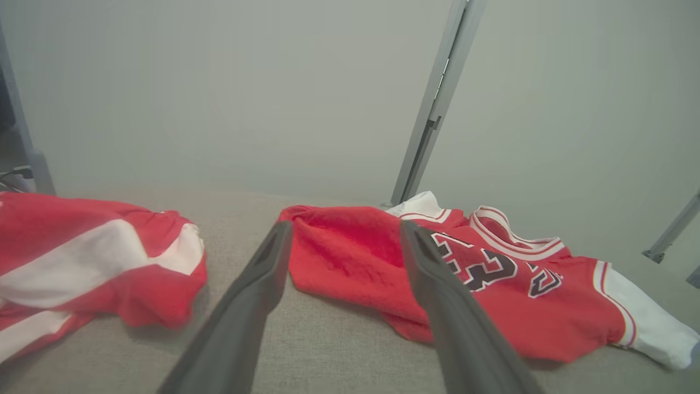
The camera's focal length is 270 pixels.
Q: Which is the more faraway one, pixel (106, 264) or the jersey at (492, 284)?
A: jersey at (492, 284)
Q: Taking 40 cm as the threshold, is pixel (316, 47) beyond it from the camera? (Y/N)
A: Y
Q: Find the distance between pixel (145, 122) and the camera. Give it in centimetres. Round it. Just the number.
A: 60
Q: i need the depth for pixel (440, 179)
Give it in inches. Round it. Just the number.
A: 29
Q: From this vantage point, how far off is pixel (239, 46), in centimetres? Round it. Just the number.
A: 55
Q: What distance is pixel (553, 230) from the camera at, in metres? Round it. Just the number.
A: 0.85
